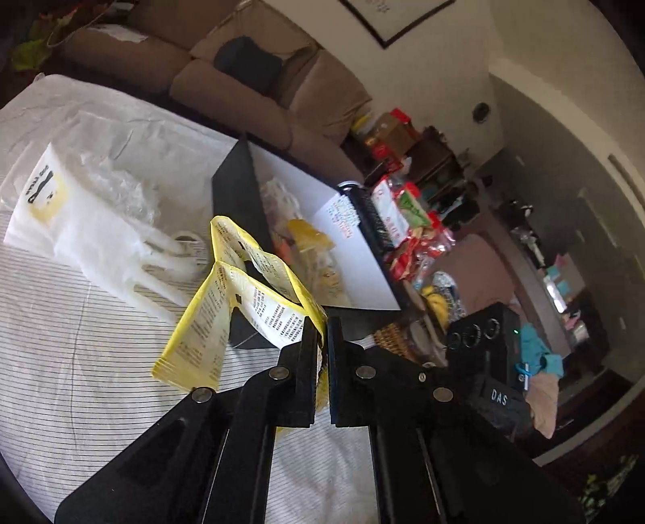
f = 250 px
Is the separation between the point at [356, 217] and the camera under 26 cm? nope
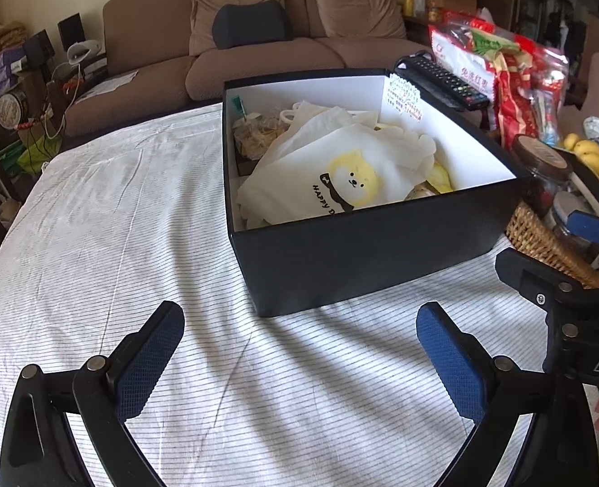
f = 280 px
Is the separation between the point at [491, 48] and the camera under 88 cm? yep
